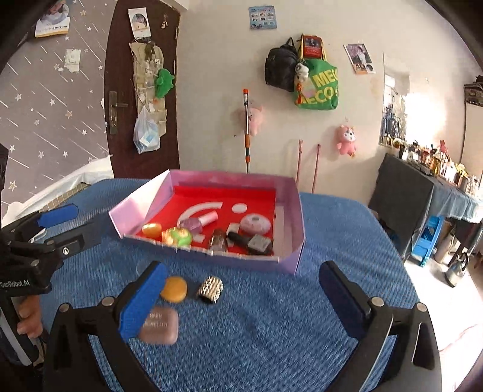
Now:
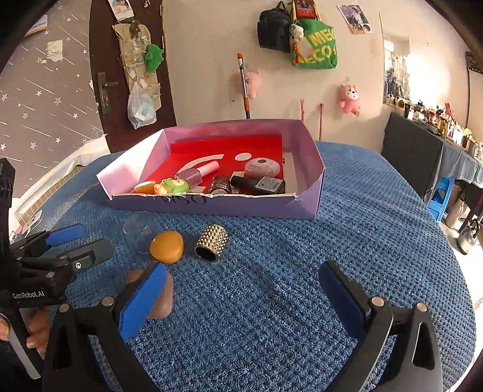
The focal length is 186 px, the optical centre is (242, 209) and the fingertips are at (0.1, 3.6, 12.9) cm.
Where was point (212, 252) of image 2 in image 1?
[210, 299]
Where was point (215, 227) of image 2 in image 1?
[213, 278]
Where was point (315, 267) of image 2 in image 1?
[288, 315]
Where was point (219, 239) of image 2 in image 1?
[216, 289]
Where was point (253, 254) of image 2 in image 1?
[242, 302]
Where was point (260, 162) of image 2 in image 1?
[254, 220]
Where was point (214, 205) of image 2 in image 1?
[212, 259]
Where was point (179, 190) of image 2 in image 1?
[184, 242]
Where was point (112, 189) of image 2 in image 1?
[121, 227]
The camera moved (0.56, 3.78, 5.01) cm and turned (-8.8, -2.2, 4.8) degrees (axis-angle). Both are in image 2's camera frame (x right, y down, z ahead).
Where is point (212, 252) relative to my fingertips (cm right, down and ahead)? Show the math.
Match in image 1: (210, 299)
Lens distortion: too large to triangulate
Depth by eye ≈ 17.3 cm
Right of the camera ≈ -2.8 cm
Down from the camera ≈ 4.2 cm
Offset = (right, down, depth) − fingertips = (-2.8, 4.2, 17.3) − (0.1, 3.6, 12.9) = (-2.9, 0.6, 4.4) cm
Between the fingers? no
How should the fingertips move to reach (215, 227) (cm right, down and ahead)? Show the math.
Match in image 1: (213, 278)
Lens distortion: too large to triangulate
Depth by eye ≈ 18.0 cm
Right of the camera = (x − centre x) × depth ÷ focal length = (215 − 242) × 18.0 ÷ 186 = -2.6 cm
Down from the camera = (y − centre y) × depth ÷ focal length = (227 − 209) × 18.0 ÷ 186 = 1.7 cm
Offset = (right, down, depth) − fingertips = (-2.6, 1.7, 18.0) − (0.1, 3.6, 12.9) = (-2.7, -1.9, 5.1) cm
Between the fingers? no
